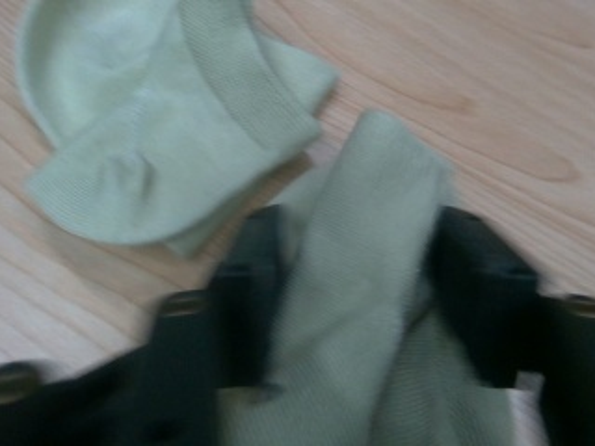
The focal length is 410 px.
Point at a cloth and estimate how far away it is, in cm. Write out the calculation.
Position in the image: (173, 99)
Opposite edges: (39, 127), (318, 127)
Apparent size = 318 - 39 = 279 px
Real size ≈ 8.0 cm
Depth = focal length * real size / apparent size = 410 * 8.0 / 279 = 11.8 cm
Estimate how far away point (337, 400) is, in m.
0.078
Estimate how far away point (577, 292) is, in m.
0.118
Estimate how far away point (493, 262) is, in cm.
7.2
